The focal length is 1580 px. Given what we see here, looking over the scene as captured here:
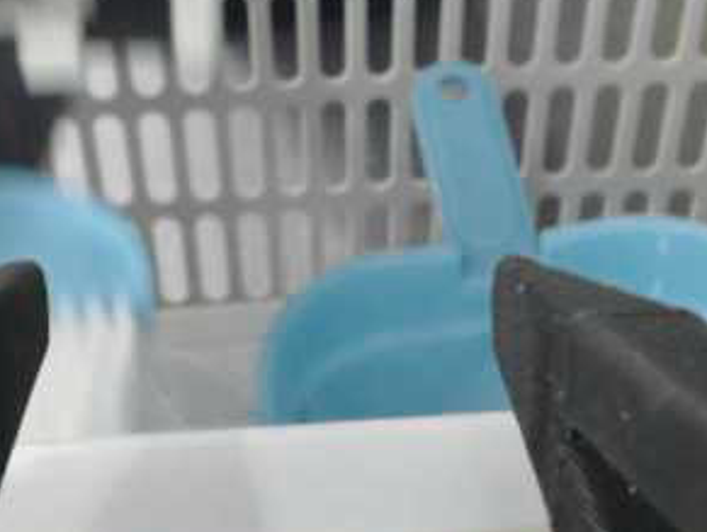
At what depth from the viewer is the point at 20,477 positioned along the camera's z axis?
191mm

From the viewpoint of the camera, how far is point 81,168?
0.54 metres

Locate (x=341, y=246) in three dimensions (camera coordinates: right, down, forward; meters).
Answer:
(-0.004, -0.007, 0.555)

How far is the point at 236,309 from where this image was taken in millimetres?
544

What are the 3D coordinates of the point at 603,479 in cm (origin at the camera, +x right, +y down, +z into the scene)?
(2.0, 1.8, 13.2)

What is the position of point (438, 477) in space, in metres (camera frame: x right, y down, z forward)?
(0.010, 0.026, 0.195)

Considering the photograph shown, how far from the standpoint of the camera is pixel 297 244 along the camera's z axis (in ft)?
1.80

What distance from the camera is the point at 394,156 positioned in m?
0.54

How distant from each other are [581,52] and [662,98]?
0.161ft

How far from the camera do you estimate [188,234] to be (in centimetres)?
54.4

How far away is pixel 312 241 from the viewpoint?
545 mm

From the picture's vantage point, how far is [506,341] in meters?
0.15

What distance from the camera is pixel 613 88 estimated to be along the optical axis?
1.815 ft

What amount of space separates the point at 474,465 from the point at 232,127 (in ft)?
1.13
